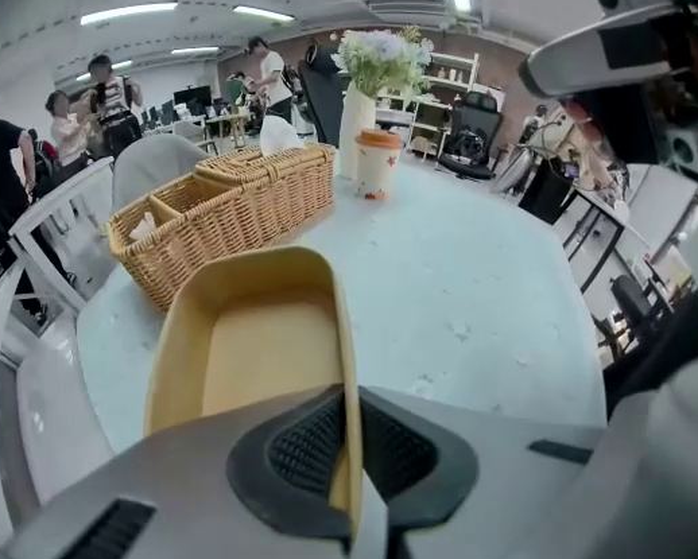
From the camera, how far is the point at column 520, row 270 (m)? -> It's 0.272 m away.
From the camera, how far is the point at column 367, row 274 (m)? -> It's 0.244 m away.
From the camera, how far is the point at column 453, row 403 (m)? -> It's 0.146 m away.
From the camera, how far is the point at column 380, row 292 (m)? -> It's 0.226 m away.
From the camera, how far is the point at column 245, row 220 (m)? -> It's 0.212 m away.
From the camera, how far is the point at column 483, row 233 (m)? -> It's 0.332 m away.
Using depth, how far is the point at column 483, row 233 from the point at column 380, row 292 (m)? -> I get 0.255 m.
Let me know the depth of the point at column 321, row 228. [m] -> Looks like 0.302 m.
